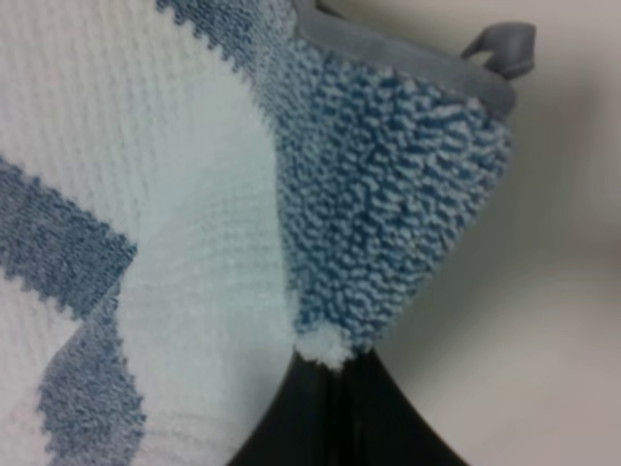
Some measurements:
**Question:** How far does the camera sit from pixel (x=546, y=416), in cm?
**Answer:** 30cm

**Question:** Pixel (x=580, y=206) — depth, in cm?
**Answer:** 27cm

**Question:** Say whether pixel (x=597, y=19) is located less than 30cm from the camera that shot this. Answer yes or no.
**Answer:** Yes

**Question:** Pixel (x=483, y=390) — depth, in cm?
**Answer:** 30cm

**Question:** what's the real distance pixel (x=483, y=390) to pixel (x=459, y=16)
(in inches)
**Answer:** 7in

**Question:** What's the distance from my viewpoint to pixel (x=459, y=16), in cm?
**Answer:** 24cm

